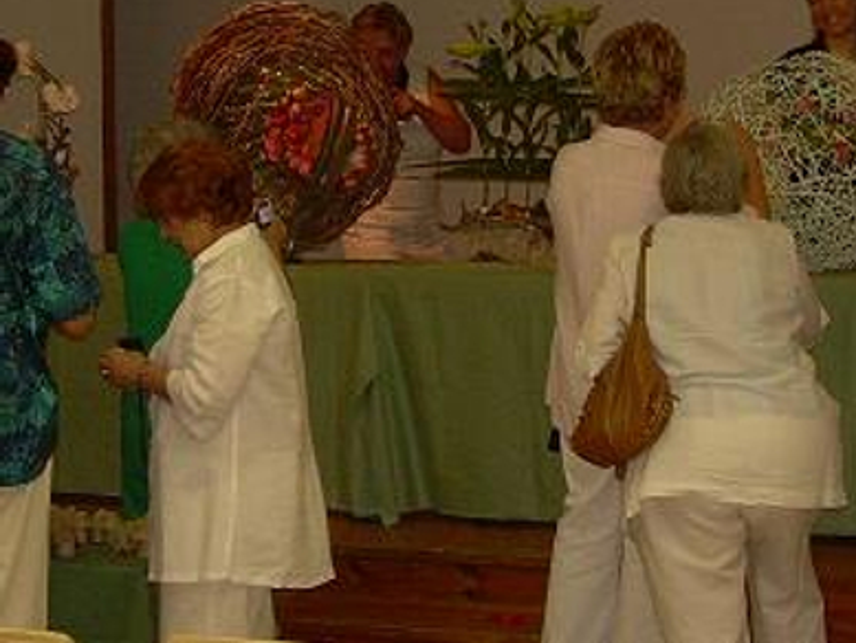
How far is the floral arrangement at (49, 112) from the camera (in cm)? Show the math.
Edge pixels: (36, 51), (70, 183)
Real size ≈ 32.6 cm
Apparent size = √((70 − 36)² + (183 − 51)²) = 136 px
Focal length ≈ 2810 px
Distance = focal length × real size / apparent size = 2810 × 32.6 / 136 = 673.6 cm
